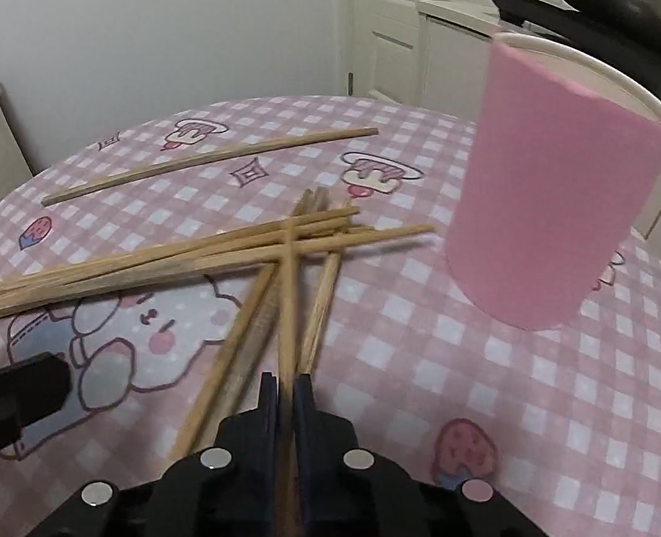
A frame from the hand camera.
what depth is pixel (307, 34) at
around 139.2 centimeters

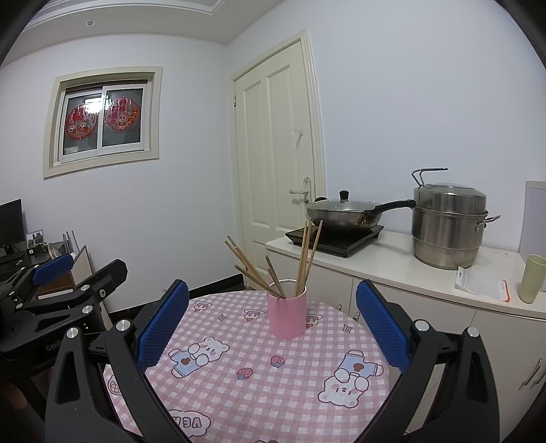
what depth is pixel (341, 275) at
around 59.5 centimeters

